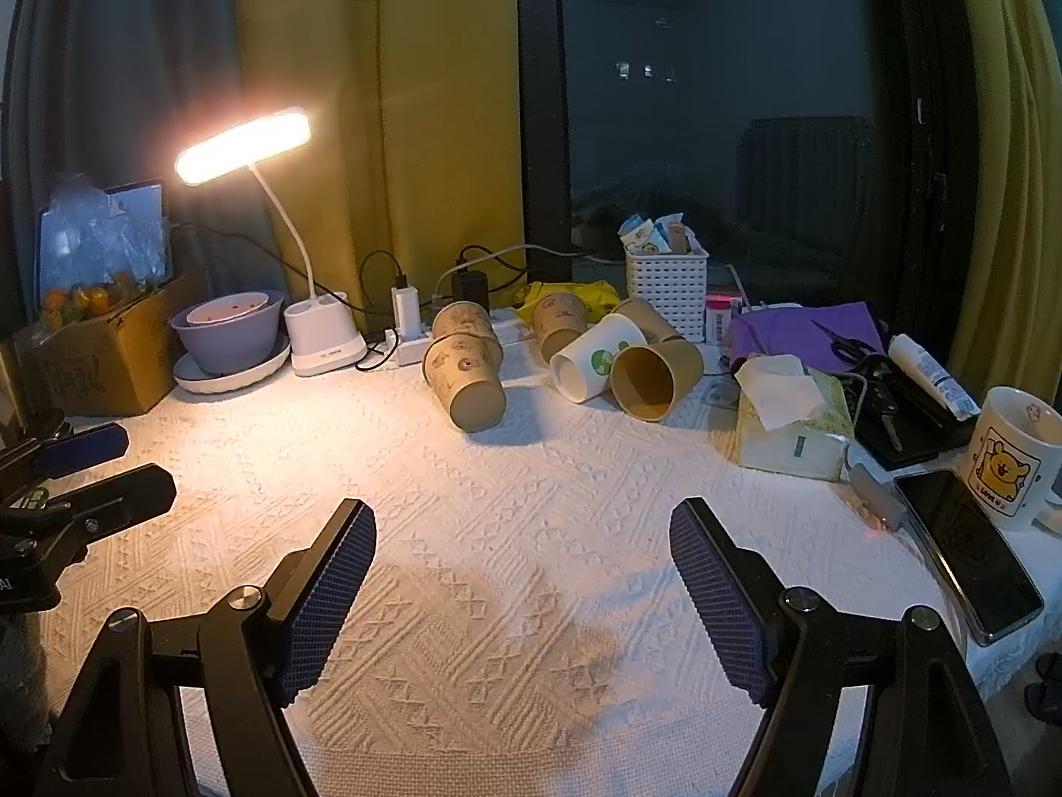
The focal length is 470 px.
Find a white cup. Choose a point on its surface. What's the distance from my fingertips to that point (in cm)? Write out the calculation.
Where the fingertips would meet: pixel (526, 507), depth ≈ 12.9 cm
White cup: pixel (581, 368), depth ≈ 43.1 cm
Ahead = object depth − fingertip depth = 43.1 − 12.9 = 30.2 cm
Right of the fingertips ≈ 5.4 cm
Down from the fingertips ≈ -4.5 cm
Distance = √(ahead² + right² + down²) = √(30.2² + 5.4² + (-4.5)²) = 31.0 cm
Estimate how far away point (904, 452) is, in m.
0.298
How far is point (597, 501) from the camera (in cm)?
32.7
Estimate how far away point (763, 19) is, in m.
0.572
